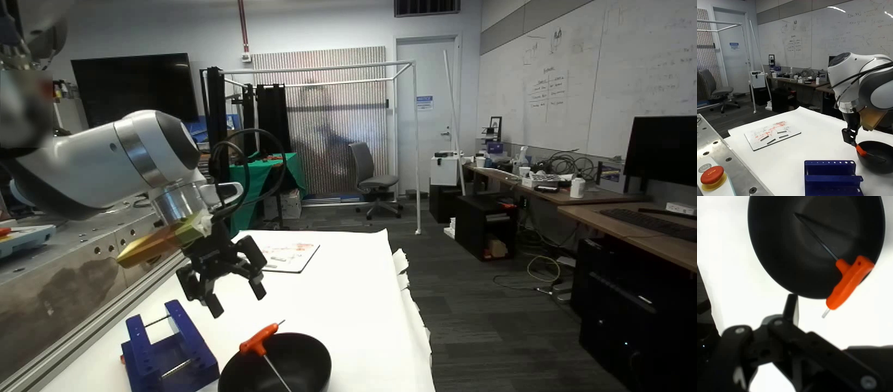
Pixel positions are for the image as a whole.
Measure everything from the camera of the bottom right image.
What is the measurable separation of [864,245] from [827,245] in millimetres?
65

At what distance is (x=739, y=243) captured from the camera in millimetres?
423

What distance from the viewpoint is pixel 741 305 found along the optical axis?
0.47 meters

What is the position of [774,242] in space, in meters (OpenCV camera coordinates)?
(-0.031, -0.083, 0.330)

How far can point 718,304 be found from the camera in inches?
19.61

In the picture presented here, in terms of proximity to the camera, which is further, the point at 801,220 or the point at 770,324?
the point at 801,220

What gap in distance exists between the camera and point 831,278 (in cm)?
31.0

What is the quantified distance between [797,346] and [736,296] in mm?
400

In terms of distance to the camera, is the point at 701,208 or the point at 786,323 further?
the point at 701,208

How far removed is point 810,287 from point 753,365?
0.679 ft

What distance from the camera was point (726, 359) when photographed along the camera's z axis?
90 mm

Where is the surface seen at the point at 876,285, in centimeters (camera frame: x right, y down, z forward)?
(12.8, -1.4, 30.0)

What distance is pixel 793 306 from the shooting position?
13.6cm

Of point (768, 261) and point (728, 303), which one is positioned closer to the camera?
point (768, 261)

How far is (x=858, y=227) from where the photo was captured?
11.08 inches

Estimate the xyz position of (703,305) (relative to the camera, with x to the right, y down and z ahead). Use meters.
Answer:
(-0.552, 0.069, 1.316)

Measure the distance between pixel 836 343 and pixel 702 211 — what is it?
0.38 m

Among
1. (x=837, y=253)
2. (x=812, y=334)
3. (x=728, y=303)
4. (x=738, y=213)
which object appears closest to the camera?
(x=812, y=334)

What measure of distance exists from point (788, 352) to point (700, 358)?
4.340ft

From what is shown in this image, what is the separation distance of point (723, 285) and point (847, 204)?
1.060 feet

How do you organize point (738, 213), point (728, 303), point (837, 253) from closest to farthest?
point (837, 253), point (738, 213), point (728, 303)

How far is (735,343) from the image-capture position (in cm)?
10.0

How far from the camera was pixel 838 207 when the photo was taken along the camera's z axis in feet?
0.97
